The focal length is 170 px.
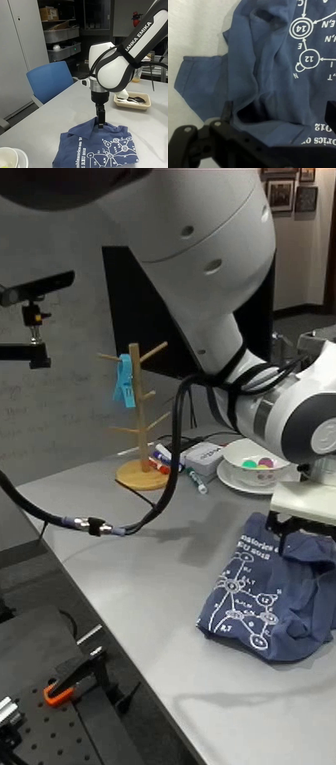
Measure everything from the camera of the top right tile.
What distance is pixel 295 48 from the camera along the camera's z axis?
22.9 cm

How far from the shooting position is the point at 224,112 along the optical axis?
0.131 meters

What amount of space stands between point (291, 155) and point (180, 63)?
0.683 feet

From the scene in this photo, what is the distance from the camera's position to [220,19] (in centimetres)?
22.8

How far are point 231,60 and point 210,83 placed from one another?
0.053m

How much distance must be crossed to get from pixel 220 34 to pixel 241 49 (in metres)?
0.058

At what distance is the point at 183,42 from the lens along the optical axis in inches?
9.17

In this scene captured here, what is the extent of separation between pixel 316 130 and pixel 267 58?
0.148 meters

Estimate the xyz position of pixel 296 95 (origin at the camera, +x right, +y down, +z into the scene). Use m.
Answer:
(0.059, 0.016, 0.232)

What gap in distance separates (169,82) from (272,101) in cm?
15.5

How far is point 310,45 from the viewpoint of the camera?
22.9 centimetres

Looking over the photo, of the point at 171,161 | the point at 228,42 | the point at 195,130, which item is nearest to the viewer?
the point at 171,161

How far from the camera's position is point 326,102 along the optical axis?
246mm

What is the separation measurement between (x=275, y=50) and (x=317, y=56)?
7.5 cm

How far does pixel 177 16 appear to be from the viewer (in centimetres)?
22.1

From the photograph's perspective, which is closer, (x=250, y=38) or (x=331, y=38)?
(x=250, y=38)

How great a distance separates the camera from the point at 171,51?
0.773 ft

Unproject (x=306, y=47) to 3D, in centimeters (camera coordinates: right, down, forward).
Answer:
(7.2, -4.9, 22.9)

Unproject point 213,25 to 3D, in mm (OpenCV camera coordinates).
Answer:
(-52, -79, 230)

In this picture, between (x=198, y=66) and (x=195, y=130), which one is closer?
(x=195, y=130)

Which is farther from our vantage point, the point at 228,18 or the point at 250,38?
the point at 228,18

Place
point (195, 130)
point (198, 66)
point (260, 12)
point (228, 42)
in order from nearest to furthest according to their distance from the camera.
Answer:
point (195, 130), point (260, 12), point (228, 42), point (198, 66)

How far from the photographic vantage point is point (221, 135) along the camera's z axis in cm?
10.1
